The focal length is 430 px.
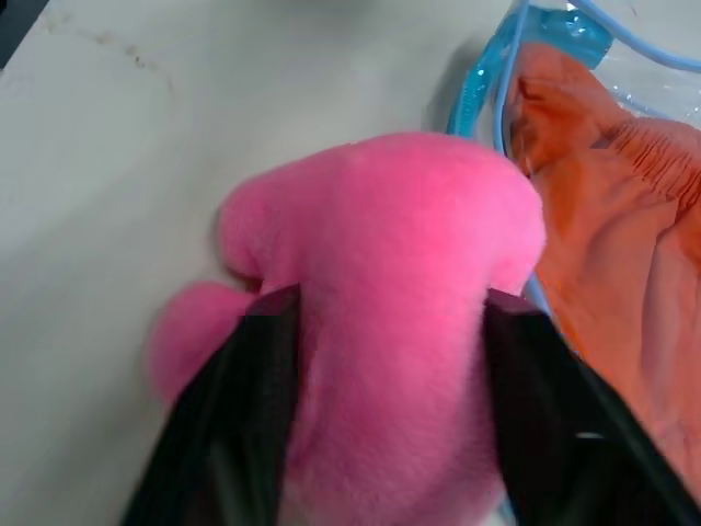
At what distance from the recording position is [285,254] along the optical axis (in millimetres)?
96

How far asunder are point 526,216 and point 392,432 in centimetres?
5.1

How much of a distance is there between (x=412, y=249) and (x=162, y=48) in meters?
0.15

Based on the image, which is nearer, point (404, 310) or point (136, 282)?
point (404, 310)

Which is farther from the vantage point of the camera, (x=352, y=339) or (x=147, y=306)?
(x=147, y=306)

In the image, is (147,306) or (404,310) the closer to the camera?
(404,310)

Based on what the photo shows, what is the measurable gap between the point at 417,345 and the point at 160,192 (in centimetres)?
10.6

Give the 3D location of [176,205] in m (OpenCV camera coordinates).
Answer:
(-0.055, -0.019, 0.141)

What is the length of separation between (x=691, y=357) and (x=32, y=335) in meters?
0.20

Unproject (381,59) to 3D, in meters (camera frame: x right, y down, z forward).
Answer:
(0.019, -0.104, 0.221)

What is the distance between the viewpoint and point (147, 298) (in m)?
0.12

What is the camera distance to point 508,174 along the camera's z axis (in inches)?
3.44

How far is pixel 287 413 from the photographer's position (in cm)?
8.0

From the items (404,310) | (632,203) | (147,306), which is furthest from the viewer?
(632,203)

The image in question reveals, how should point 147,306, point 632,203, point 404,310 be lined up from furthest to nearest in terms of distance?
point 632,203 > point 147,306 > point 404,310

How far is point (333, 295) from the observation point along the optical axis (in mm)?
86

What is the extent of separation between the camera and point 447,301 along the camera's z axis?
0.262 feet

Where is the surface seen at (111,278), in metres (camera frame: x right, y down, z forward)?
(-0.067, 0.005, 0.123)

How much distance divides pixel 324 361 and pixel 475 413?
0.03 metres

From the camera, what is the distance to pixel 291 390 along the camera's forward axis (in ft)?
0.27

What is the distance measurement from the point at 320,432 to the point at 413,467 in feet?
0.06

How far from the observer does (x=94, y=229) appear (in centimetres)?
13.0

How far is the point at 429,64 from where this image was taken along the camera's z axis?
0.23 metres
